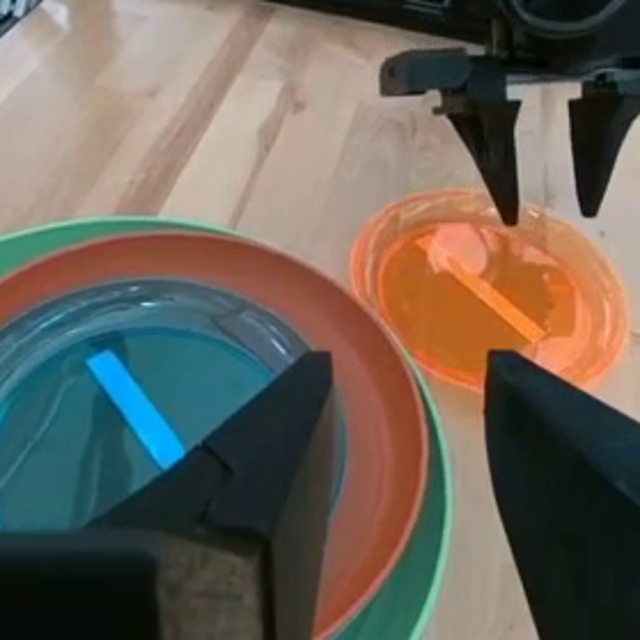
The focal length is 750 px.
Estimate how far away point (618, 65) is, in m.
0.412
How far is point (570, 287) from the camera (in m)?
0.436
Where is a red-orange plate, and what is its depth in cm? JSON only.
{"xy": [225, 262], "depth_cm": 34.4}
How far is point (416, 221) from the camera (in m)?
0.463
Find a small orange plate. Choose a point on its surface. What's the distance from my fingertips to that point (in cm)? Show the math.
Where the fingertips would meet: pixel (406, 379), depth ≈ 10.9 cm
Small orange plate: pixel (480, 285), depth ≈ 43.0 cm
Forward = object depth − fingertip depth = 43.0 − 10.9 = 32.1 cm
Right of the fingertips ≈ 7.4 cm
Down from the fingertips ≈ 0.1 cm
Total distance = √(forward² + right² + down²) = √(32.1² + 7.4² + 0.1²) = 32.9 cm
